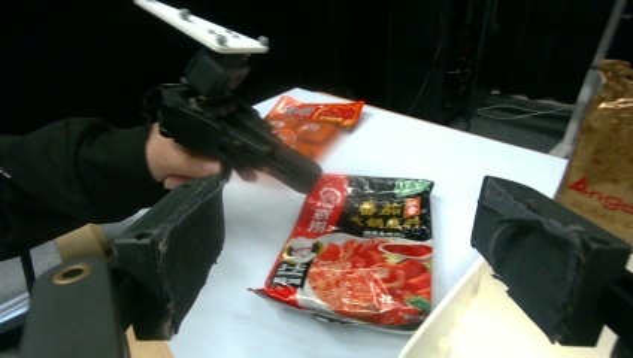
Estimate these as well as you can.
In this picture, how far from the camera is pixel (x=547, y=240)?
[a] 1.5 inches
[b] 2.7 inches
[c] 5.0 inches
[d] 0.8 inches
b
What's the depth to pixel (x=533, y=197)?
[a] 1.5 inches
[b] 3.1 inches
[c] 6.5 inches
b
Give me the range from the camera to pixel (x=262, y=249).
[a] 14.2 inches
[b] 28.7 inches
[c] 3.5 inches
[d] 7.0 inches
a
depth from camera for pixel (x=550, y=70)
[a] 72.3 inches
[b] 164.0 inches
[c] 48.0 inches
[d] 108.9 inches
a
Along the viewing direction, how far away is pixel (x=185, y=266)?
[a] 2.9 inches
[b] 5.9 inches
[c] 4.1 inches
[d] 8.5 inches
a
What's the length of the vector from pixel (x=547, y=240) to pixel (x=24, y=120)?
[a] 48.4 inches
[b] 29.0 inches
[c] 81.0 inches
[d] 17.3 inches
a
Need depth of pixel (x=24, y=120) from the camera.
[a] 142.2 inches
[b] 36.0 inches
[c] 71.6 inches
b
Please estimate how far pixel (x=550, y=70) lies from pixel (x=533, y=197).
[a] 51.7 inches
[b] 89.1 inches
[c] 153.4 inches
b
